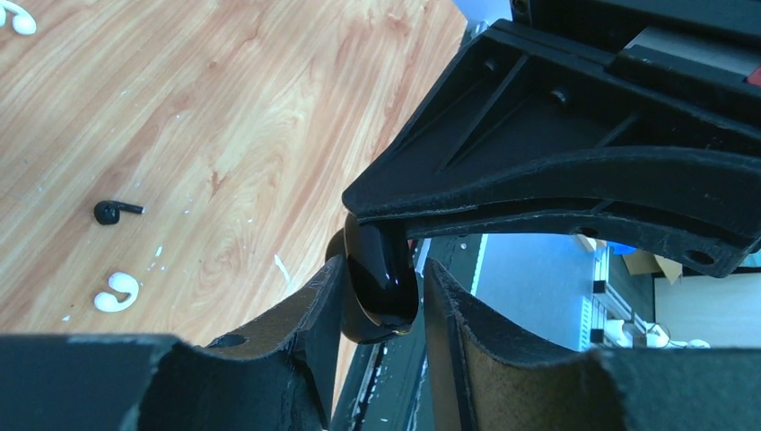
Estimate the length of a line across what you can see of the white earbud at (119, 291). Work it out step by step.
Actual size ~ 2.9 cm
Edge pixels: (105, 312), (131, 276)
Apparent size = sqrt((131 - 105)**2 + (312 - 276)**2) = 44 px
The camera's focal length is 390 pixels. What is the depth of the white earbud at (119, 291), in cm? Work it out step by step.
Distance = focal length * actual size / apparent size = 390 * 2.9 / 44 = 25.7 cm
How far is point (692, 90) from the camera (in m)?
0.092
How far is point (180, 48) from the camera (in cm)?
33.9
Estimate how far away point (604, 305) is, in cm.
84.9
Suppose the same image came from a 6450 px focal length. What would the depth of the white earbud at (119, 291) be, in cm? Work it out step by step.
Distance = focal length * actual size / apparent size = 6450 * 2.9 / 44 = 425.1 cm
